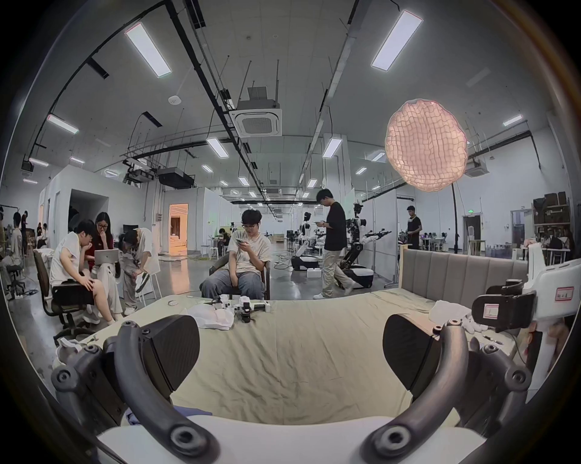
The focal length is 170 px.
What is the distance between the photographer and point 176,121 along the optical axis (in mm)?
4523

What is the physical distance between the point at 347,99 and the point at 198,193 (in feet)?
22.230

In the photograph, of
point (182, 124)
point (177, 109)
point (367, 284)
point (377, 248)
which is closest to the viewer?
point (367, 284)

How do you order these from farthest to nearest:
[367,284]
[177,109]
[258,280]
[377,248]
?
[177,109] → [377,248] → [367,284] → [258,280]

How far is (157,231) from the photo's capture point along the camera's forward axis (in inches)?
235.97

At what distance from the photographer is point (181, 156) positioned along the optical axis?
19.852 ft

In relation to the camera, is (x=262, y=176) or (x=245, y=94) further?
(x=262, y=176)

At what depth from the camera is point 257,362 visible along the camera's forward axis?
52.1cm

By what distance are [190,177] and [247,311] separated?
291.69 inches

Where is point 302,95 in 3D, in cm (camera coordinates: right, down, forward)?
(34.2, -419.4, 412.5)

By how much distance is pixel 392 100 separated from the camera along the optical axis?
3580mm

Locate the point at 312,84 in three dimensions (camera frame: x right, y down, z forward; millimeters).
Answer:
(610, -4197, 3651)

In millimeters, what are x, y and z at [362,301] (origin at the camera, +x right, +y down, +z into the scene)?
(513, 503, 1106)

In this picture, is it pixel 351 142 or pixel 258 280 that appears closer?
pixel 258 280

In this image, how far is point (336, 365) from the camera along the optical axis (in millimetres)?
495

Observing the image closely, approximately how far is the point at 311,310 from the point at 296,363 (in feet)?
1.694

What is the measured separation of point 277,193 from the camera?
8.436m

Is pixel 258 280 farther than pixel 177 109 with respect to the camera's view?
No

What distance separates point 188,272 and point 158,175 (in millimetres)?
4367

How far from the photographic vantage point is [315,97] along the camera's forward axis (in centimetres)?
418.6

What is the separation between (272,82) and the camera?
3619 millimetres

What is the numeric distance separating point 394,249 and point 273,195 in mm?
6760

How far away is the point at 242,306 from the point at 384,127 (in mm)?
7100
